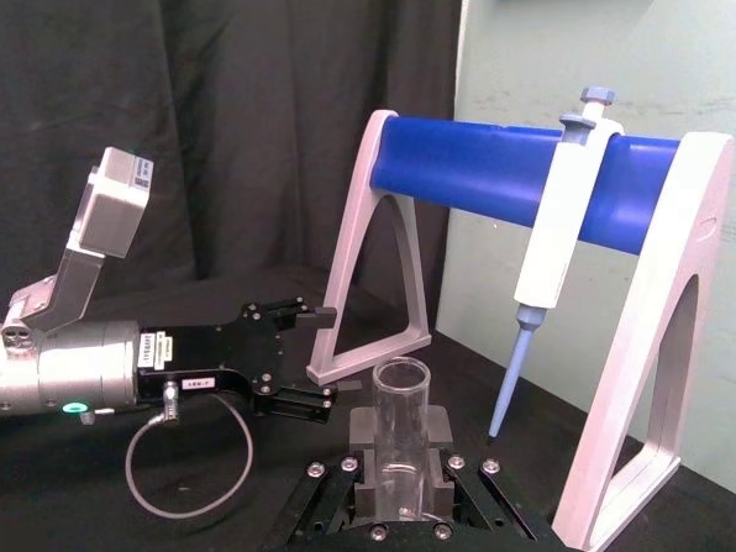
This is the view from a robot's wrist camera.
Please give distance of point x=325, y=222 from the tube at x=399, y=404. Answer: About 76.4 centimeters apart.
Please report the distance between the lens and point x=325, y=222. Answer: The depth is 88.2 centimeters.
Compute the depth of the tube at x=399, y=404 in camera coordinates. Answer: 13.5 centimeters.
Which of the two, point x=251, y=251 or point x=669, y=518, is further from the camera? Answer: Point x=251, y=251 is the more distant one.
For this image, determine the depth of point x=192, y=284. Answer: Somewhere near 77.1 centimeters.
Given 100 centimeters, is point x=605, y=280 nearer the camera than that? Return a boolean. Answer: True
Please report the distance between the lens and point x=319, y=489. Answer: The depth is 12.8 centimeters.
